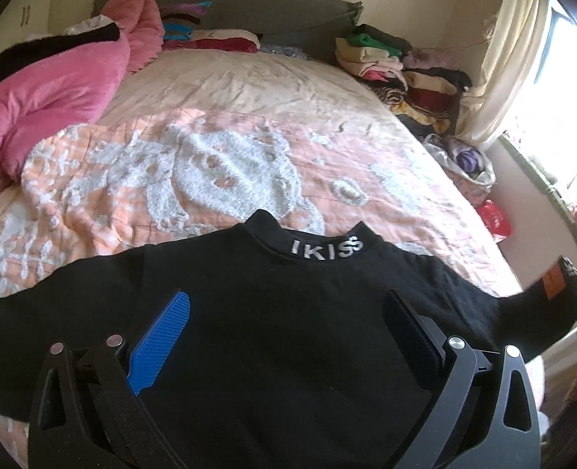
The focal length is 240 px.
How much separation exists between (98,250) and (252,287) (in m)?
0.156

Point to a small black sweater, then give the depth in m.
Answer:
(284, 328), 0.182 m

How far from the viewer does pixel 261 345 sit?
0.174m

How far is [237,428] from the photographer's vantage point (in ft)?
0.414

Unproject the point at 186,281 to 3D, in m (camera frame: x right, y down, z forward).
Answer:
(-0.087, 0.040, 0.185)

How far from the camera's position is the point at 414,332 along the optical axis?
78mm

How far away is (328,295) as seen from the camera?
21.6 centimetres

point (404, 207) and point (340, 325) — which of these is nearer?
point (340, 325)

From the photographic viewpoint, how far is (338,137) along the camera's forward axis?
0.504 meters

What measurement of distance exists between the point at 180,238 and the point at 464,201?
63.5 centimetres

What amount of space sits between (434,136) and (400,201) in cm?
132.0

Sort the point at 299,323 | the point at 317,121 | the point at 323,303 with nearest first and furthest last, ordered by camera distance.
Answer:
the point at 299,323 → the point at 323,303 → the point at 317,121

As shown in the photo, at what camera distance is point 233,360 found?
159mm

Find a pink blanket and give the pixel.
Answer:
[47, 99]

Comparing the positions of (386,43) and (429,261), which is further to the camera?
(386,43)

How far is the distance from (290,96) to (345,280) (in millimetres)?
607

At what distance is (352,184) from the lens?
0.375 m

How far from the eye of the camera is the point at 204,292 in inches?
7.29

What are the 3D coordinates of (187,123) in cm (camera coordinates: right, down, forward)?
(-18.6, -20.5, 37.3)
